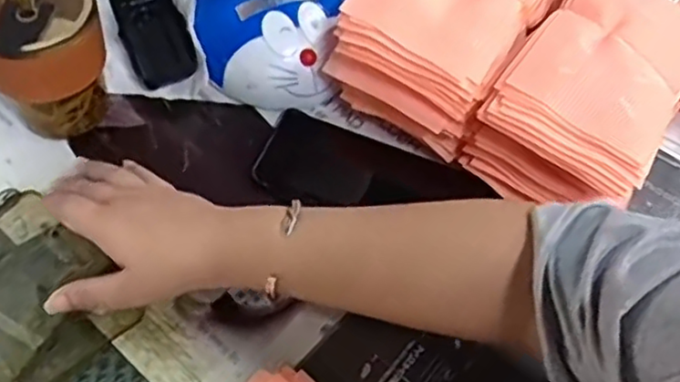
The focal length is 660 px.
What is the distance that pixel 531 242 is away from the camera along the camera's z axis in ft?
1.16

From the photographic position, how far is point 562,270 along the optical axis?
34.7 cm

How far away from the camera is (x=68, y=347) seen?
0.43 m

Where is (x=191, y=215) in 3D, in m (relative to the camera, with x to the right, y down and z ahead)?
(-0.094, 0.015, 0.422)

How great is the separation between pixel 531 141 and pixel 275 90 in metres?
0.21

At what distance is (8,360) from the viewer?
0.42m

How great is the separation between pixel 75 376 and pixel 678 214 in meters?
0.47

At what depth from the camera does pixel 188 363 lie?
1.435 feet

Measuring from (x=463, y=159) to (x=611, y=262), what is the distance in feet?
0.67

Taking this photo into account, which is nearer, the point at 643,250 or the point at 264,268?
the point at 643,250

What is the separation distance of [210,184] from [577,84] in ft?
0.94

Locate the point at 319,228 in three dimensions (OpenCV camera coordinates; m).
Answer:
(-0.012, 0.022, 0.398)

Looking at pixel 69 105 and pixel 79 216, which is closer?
pixel 79 216

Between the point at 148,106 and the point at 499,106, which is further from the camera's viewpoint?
the point at 148,106

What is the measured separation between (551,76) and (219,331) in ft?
0.94

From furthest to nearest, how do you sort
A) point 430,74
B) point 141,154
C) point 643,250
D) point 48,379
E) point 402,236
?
point 141,154 → point 430,74 → point 48,379 → point 402,236 → point 643,250

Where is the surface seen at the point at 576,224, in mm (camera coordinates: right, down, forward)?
(129, 18, 361)

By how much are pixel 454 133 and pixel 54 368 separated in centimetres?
31.8

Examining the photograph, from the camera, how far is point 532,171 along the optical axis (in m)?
0.48

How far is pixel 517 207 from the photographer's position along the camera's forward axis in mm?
377

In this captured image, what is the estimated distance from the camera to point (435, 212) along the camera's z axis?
38.2 centimetres

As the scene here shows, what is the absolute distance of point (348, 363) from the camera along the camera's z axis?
0.45 m

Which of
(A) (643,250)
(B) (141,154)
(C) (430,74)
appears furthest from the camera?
(B) (141,154)
